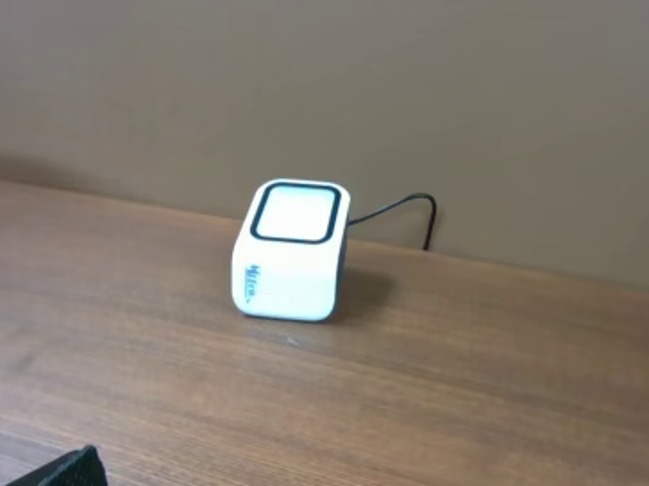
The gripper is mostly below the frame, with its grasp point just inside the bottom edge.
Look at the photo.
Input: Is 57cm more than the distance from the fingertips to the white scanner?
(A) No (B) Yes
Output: (B)
